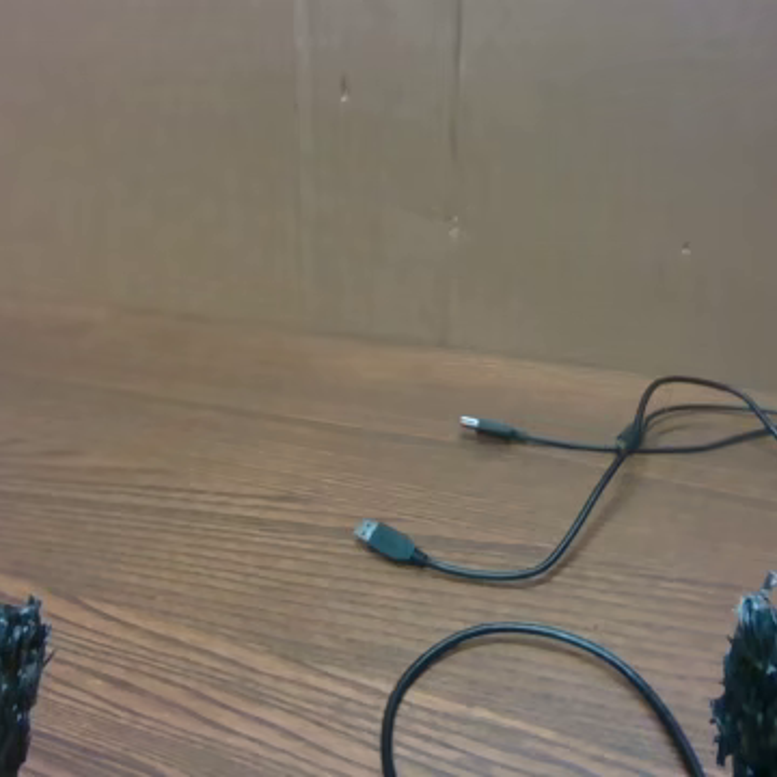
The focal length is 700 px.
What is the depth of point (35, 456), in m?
0.508
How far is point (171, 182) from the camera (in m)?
0.688
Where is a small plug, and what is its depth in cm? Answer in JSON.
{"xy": [385, 540], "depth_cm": 40.6}
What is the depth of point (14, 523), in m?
0.439
